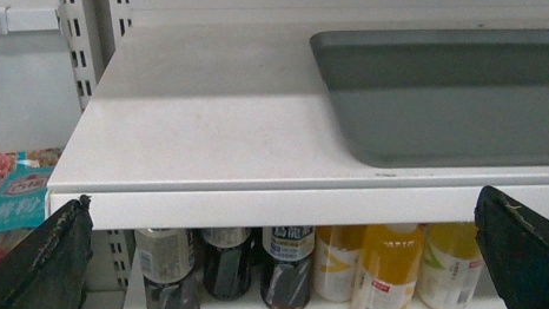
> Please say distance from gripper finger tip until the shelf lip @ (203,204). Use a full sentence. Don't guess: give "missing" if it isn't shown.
From the fingertips, the distance to the shelf lip @ (203,204) comes to 27.1 cm.
